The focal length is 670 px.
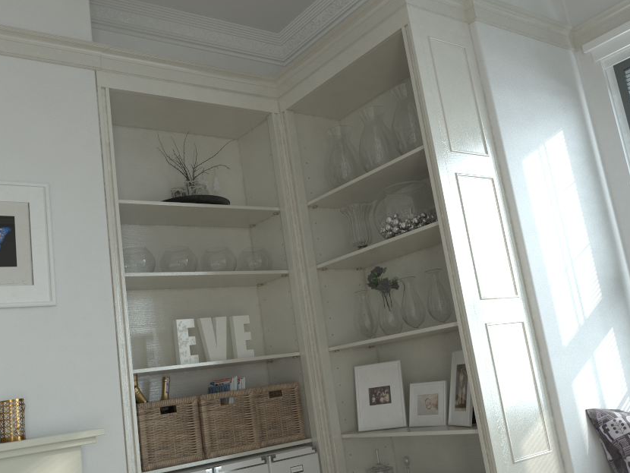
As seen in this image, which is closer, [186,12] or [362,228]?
[362,228]

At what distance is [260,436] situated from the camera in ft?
10.1

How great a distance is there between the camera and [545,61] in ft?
10.9

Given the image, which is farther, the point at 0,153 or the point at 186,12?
the point at 186,12

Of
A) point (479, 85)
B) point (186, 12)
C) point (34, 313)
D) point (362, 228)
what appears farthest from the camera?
point (186, 12)

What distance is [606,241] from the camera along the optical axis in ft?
10.6

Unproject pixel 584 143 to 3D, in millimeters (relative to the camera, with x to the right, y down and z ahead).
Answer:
(1318, -453, 3338)

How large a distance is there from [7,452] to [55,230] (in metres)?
0.88

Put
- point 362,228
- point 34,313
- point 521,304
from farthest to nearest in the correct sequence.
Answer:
1. point 362,228
2. point 521,304
3. point 34,313

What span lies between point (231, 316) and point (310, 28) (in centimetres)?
175

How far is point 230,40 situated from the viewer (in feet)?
12.9

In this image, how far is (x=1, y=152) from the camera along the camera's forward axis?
2.61m

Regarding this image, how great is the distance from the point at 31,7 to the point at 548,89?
2.38 m

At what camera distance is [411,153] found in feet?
9.34

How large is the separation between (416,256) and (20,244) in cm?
178

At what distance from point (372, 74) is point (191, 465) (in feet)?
6.41

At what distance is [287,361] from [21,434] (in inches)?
53.6

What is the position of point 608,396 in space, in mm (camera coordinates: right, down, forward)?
(1244, 680, 2901)

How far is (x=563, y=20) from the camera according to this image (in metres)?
3.54

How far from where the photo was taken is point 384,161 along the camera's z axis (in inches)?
125

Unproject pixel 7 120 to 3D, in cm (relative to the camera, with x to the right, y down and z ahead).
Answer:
(-123, -46, 265)

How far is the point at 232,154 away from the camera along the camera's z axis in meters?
3.76

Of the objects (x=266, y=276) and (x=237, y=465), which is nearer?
(x=237, y=465)
